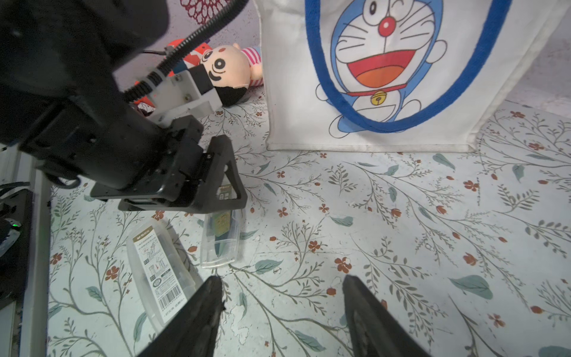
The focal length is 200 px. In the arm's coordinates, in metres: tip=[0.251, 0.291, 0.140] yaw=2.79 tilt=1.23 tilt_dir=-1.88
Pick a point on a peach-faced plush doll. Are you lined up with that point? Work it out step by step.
Peach-faced plush doll: pixel (233, 65)
Going straight down, the gripper lands at: (301, 333)
Gap right in the picture ≈ -0.104 m
Gap up in the picture ≈ 0.383 m
Picture right, in the arm's axes = (cos(yaw), sin(yaw)) = (cos(2.79), sin(2.79)) = (-0.939, 0.344)
Picture up, in the arm's axes = (-sin(yaw), cos(yaw)) = (-0.344, -0.939)
Move = gap right × picture right + gap up × picture up = -0.104 × (-0.939, 0.344) + 0.383 × (-0.344, -0.939) = (-0.034, -0.395) m
New position = tip + move = (0.251, 0.291) + (-0.034, -0.395) = (0.217, -0.104) m
Length of the move = √((-0.034)² + (-0.395)²) = 0.396 m
Lined up (within 0.02 m)? 0.396 ≥ 0.02, so no
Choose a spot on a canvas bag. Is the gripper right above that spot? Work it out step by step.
Canvas bag: pixel (419, 66)
Going straight down, the gripper lands at: (301, 333)
Gap right in the picture ≈ 0.164 m
Gap up in the picture ≈ 0.229 m
Picture right, in the arm's axes = (cos(yaw), sin(yaw)) = (cos(2.79), sin(2.79)) = (-0.939, 0.344)
Picture up, in the arm's axes = (-sin(yaw), cos(yaw)) = (-0.344, -0.939)
Move = gap right × picture right + gap up × picture up = 0.164 × (-0.939, 0.344) + 0.229 × (-0.344, -0.939) = (-0.233, -0.159) m
New position = tip + move = (0.251, 0.291) + (-0.233, -0.159) = (0.018, 0.132) m
Length of the move = √((-0.233)² + (-0.159)²) = 0.282 m
Lined up (within 0.02 m)? 0.282 ≥ 0.02, so no
